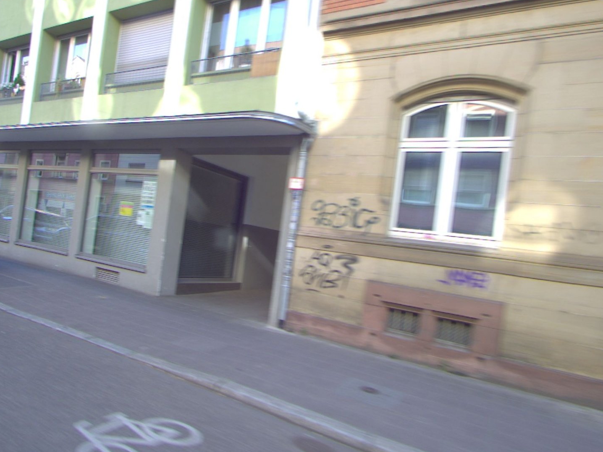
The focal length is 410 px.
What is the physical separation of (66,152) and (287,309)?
7.63 metres

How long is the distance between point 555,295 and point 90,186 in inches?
390

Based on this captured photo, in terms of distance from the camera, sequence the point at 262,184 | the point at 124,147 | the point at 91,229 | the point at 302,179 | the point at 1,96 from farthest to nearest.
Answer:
the point at 1,96 > the point at 262,184 > the point at 91,229 > the point at 124,147 > the point at 302,179

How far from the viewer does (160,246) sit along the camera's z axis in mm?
8628

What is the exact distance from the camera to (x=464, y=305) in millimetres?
5824

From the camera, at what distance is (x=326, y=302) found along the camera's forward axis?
677cm

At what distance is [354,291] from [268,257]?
5.99m

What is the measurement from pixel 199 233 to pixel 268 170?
408 centimetres

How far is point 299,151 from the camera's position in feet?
23.9

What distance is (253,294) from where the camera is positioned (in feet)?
34.9

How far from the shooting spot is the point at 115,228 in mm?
10132

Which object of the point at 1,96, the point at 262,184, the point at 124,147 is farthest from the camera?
the point at 1,96

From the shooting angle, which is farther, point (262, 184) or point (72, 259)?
point (262, 184)

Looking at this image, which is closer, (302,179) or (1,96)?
(302,179)

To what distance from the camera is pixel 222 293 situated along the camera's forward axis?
33.7 ft

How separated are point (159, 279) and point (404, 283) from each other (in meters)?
5.11

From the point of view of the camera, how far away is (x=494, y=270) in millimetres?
5725

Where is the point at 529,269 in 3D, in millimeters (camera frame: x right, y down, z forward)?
(2937, 545, 5558)

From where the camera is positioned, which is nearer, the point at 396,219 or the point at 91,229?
the point at 396,219

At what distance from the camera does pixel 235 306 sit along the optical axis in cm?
875

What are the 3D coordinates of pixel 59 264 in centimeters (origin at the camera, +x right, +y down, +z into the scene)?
(-620, 94, 1019)

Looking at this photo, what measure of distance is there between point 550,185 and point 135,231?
8420 mm

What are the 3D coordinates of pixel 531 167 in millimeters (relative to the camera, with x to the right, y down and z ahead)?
(3047, -741, 5766)
